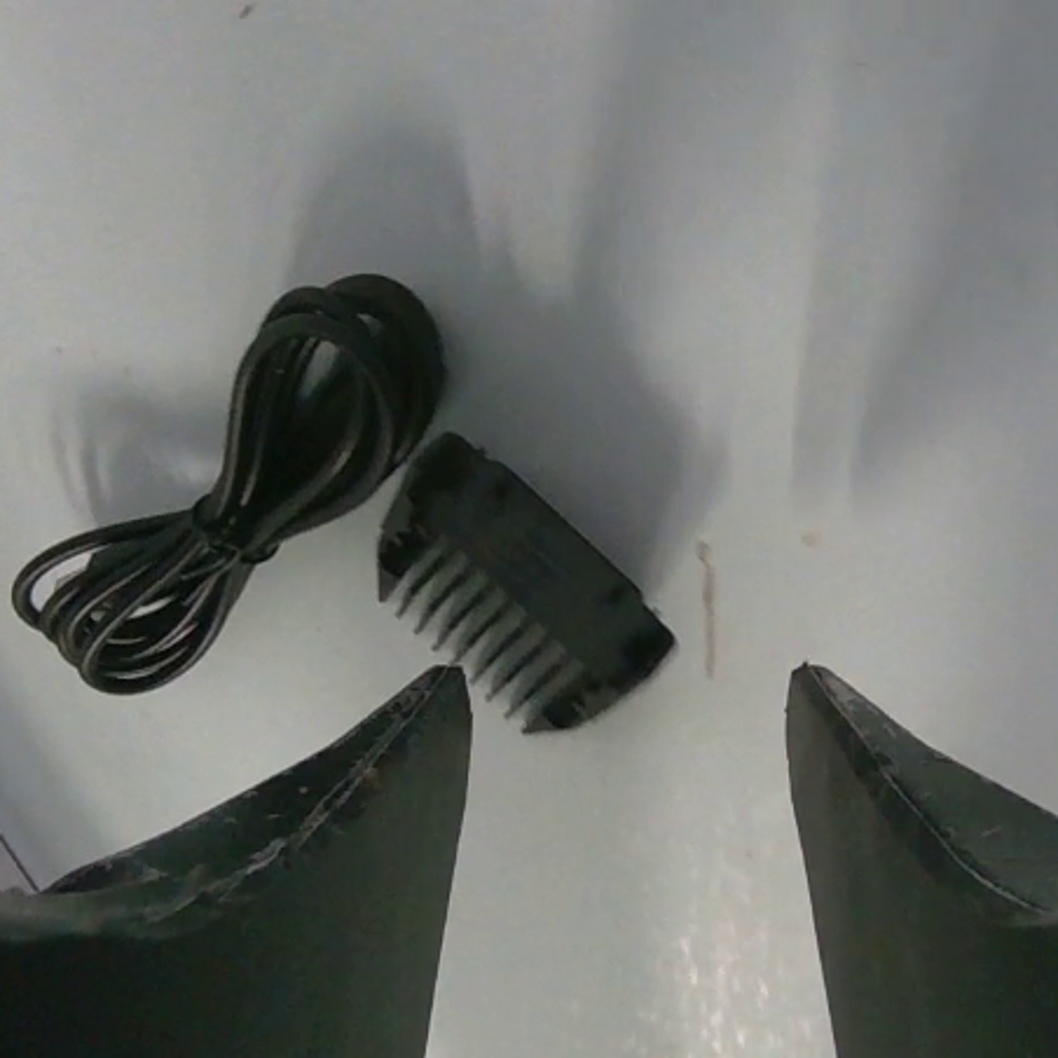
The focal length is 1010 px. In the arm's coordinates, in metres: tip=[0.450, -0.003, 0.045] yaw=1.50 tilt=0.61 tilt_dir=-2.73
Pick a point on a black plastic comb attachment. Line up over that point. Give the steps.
Black plastic comb attachment: pixel (502, 584)
Spot straight below the gripper: (651, 648)
Gap right in the image ≈ -0.027 m
Gap up in the image ≈ 0.006 m
Image right, in the arm's axes = (cos(yaw), sin(yaw)) = (cos(1.50), sin(1.50)) = (0.071, 0.997)
Image up, in the arm's axes = (-sin(yaw), cos(yaw)) = (-0.997, 0.071)
Move = gap right * image right + gap up * image up = -0.027 * (0.071, 0.997) + 0.006 * (-0.997, 0.071) = (-0.008, -0.026) m
Goal = tip + move = (0.450, -0.003) + (-0.008, -0.026) = (0.442, -0.029) m
Length of the move = sqrt((-0.008)^2 + (-0.026)^2) = 0.027 m
Lined up to begin with (within 0.02 m)? 0.027 >= 0.02, so no
